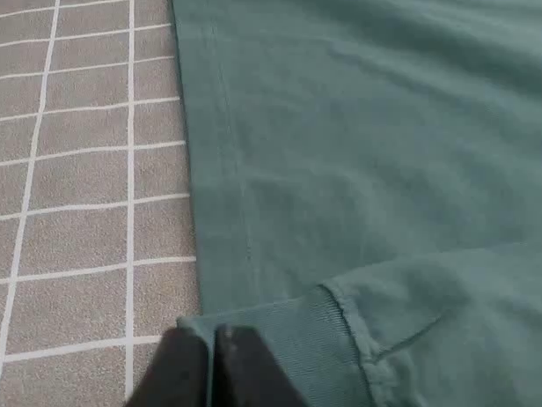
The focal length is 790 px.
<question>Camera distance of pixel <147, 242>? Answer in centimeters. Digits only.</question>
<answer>32.6</answer>
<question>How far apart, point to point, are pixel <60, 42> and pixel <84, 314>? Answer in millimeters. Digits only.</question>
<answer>216</answer>
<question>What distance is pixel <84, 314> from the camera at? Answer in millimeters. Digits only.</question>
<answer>298</answer>
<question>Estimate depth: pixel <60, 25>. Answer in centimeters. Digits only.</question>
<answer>47.2</answer>
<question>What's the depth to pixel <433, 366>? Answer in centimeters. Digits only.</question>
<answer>27.1</answer>
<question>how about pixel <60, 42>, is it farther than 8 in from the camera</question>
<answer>yep</answer>
